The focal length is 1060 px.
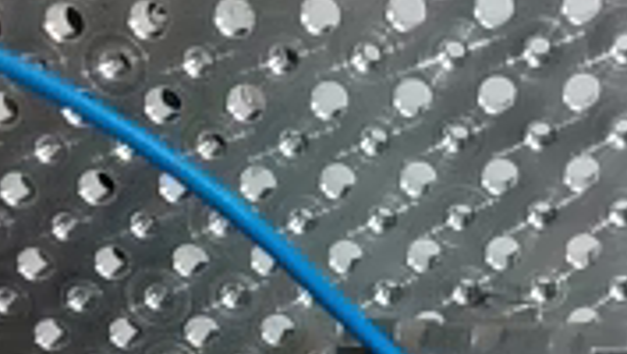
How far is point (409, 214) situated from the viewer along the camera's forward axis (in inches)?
10.86

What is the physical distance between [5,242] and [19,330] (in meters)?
0.025

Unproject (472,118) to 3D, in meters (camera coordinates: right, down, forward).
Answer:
(0.040, -0.015, 0.267)

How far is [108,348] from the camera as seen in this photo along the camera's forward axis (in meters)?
0.295

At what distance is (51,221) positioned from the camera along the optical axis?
28.6 centimetres

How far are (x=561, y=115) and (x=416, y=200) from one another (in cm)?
4.3

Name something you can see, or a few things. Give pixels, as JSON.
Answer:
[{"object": "blue cable", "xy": [76, 104]}]

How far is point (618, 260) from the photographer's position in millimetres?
271

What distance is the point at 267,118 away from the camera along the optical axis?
0.892 ft

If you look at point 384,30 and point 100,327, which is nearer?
point 384,30

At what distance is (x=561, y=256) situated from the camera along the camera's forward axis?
0.273 m

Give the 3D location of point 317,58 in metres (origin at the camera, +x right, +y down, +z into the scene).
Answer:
(0.001, -0.029, 0.267)

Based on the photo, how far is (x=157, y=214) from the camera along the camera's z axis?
0.283 meters

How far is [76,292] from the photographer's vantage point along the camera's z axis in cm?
29.4

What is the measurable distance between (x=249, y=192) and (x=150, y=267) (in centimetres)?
3.3

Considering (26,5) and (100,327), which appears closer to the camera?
(26,5)

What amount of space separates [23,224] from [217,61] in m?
0.067

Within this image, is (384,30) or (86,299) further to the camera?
(86,299)
